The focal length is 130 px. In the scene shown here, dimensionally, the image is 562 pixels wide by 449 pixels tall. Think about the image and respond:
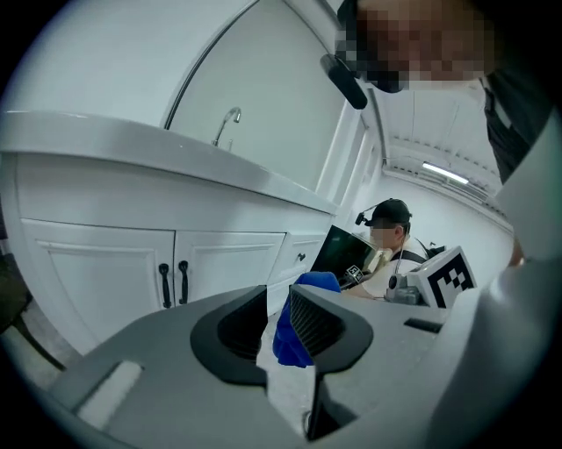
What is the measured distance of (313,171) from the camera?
1557 mm

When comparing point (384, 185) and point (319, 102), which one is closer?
point (319, 102)

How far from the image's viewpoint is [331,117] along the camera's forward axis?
4.610ft

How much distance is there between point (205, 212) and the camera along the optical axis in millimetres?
218

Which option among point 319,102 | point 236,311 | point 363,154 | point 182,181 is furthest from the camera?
point 363,154

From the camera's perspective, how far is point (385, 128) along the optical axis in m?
2.090

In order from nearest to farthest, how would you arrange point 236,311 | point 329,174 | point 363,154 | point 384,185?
point 236,311, point 329,174, point 363,154, point 384,185

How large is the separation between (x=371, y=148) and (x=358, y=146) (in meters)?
0.358

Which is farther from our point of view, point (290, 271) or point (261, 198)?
point (290, 271)

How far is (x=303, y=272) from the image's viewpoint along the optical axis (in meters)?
0.656

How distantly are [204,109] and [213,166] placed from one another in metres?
0.810

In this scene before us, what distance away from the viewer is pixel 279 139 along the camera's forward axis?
105.2 cm

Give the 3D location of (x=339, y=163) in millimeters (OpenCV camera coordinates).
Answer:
(822, -820, 1686)

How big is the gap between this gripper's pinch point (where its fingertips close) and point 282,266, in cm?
38.5

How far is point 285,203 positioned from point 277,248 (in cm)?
14.9

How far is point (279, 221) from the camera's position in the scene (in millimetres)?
371

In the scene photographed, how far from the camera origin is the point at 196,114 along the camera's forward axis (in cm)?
57.2

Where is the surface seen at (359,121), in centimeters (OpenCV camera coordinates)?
(151.7, -194.0, 196.6)

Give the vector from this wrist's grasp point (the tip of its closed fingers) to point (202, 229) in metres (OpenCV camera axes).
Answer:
(-0.154, -0.039, 0.116)

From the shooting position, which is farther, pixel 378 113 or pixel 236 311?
pixel 378 113

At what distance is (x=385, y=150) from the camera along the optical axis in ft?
9.270

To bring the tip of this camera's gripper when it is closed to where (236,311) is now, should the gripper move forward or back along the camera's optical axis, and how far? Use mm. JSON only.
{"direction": "back", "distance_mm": 41}

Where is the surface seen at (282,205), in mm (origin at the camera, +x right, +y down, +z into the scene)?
(4, -43, 353)

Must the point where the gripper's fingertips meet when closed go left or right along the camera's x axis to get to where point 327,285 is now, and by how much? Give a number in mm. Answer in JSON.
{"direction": "right", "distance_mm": 48}

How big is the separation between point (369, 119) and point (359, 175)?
48.31 inches

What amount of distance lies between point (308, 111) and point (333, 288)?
1.587 metres

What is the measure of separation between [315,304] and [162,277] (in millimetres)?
272
